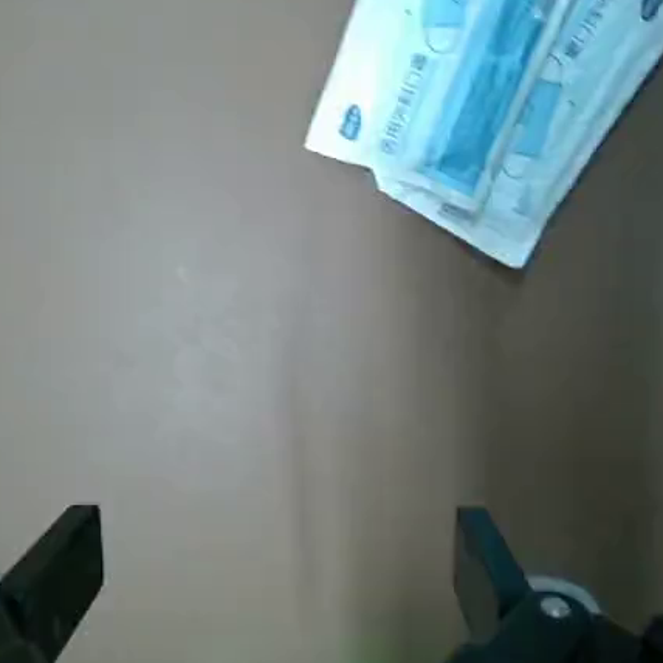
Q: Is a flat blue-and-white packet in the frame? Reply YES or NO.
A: YES.
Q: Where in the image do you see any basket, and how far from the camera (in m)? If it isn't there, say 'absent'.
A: absent
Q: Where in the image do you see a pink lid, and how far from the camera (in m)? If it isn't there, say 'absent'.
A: absent
